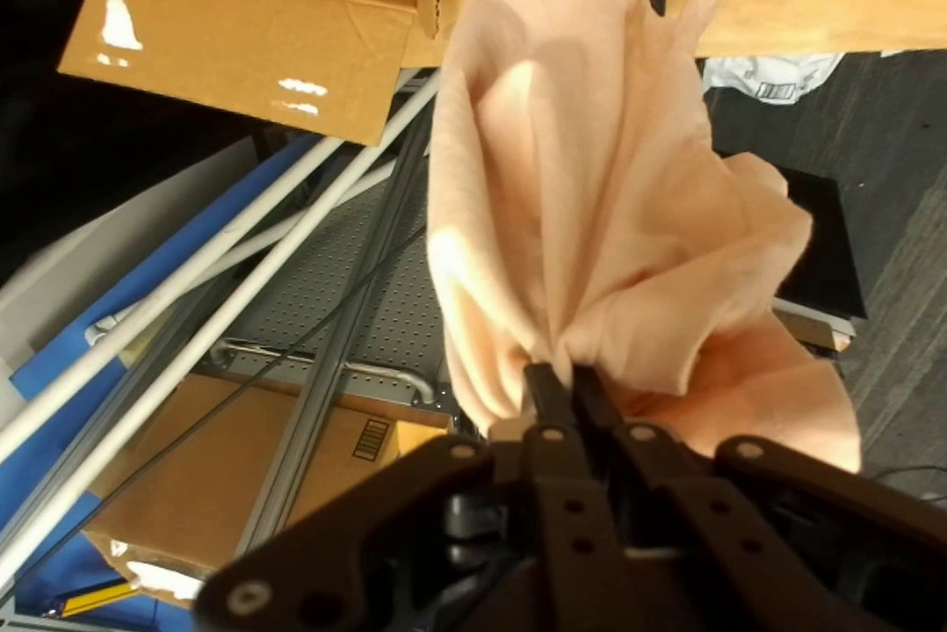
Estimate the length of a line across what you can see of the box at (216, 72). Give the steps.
Real span: about 26.5 cm
Edge pixels: (61, 72), (398, 72)
Apparent span = 398 - 61 = 337 px
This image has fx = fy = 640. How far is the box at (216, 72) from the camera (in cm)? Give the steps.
Distance = focal length * real span / apparent span = 640 * 26.5 / 337 = 50.3 cm
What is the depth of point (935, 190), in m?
1.469
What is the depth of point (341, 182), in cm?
136.5
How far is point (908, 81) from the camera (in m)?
1.344
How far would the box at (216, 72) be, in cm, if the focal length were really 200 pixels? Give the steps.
Distance = focal length * real span / apparent span = 200 * 26.5 / 337 = 15.7 cm
